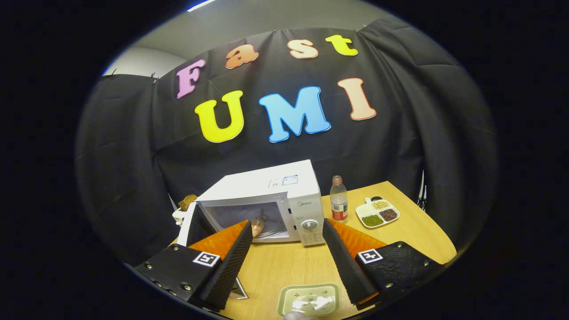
Distance of the spot at 336,214 from camera < 800 millimetres? Yes.
Is the round crumb-coated food seen at 256,227 or the white box-shaped microwave oven seen at 271,189 the nearer one? white box-shaped microwave oven
Which of the spot at 395,216 or the spot at 299,154 is the shorter distance from the camera? spot at 395,216
How far is the spot at 218,160 from me, looking through this camera? In millimetres, please. 799
What's the z-distance of the spot at 217,217 from the camera? In millimetres, please. 436
depth from camera for the spot at 211,65
In millimetres, please. 654
Give me the range from the camera to the spot at 358,181. In millimetres, please. 754
Based on this photo, what's the distance between the spot at 218,160 and the round crumb-coated food seen at 256,227? In millimetres, please. 536
